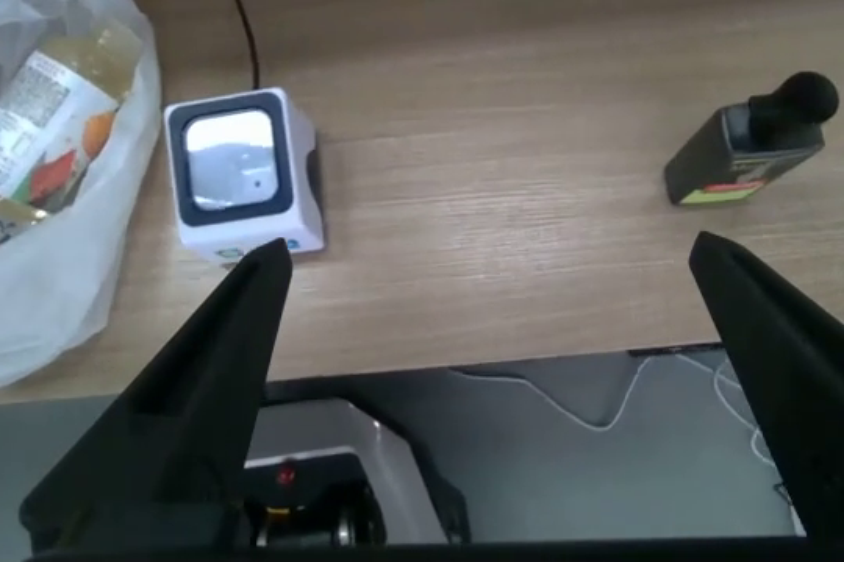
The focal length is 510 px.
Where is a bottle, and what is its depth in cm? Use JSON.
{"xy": [760, 138], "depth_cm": 30.8}
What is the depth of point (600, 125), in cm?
42.5
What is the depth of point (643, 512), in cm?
107.1
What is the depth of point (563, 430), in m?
1.110
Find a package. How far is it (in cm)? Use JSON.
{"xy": [32, 295], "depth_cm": 35.5}
